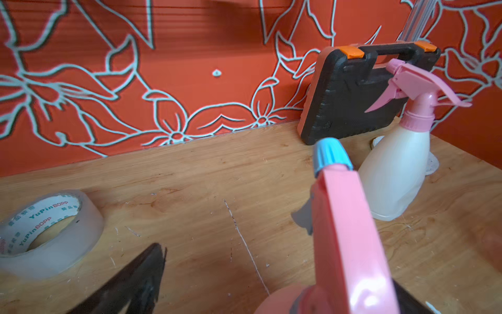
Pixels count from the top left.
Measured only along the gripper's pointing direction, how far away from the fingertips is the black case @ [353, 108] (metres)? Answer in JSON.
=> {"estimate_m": 0.301}
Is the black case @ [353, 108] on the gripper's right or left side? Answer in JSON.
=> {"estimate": "right"}
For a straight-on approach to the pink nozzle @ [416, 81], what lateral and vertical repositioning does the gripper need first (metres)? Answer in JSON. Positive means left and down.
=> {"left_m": -0.187, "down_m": -0.064}
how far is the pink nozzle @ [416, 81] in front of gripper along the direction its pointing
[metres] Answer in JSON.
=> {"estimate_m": 0.152}
